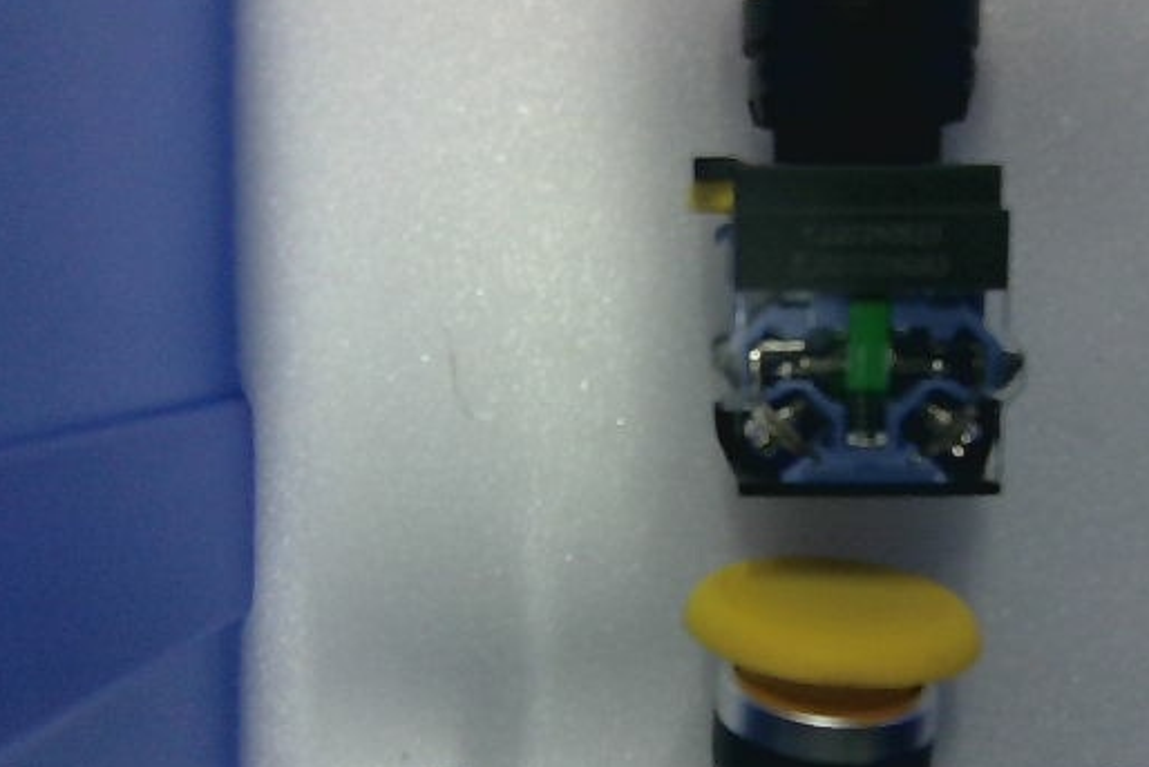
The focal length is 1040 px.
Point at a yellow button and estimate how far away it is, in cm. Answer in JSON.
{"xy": [792, 620], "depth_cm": 13.2}
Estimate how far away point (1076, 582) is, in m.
0.157
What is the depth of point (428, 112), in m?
0.150
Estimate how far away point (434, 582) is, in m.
0.157
